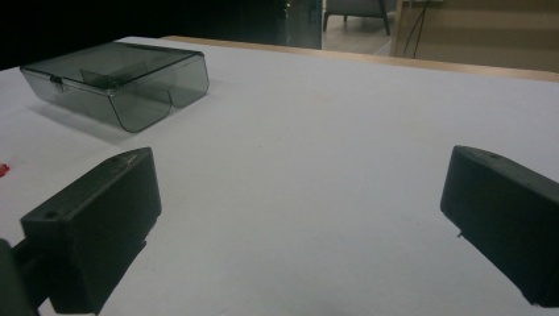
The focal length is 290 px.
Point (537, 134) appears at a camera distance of 23cm.
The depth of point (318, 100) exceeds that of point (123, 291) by 17cm.
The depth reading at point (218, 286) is 14cm.
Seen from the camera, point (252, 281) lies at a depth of 15cm.
